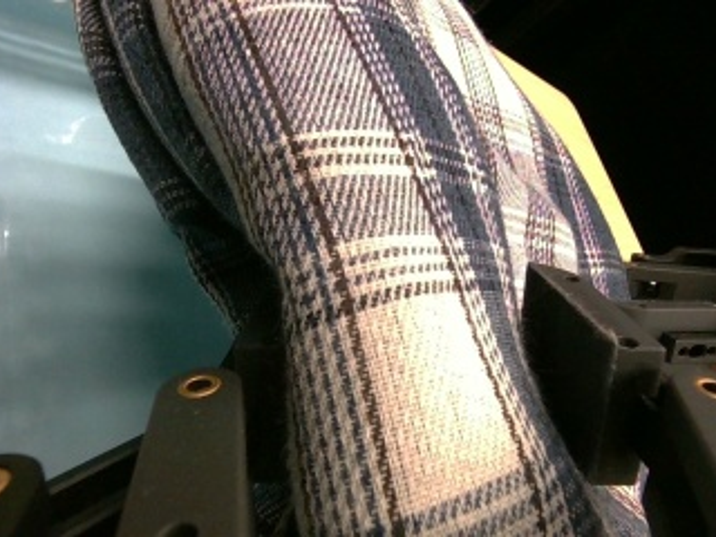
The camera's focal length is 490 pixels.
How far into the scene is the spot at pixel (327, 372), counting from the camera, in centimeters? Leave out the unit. 6.4
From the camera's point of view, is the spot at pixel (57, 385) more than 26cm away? no
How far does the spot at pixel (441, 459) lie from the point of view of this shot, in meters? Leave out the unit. 0.061
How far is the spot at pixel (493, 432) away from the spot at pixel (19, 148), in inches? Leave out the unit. 8.2
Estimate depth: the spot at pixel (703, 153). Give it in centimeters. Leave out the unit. 125.1
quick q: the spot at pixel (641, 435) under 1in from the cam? no
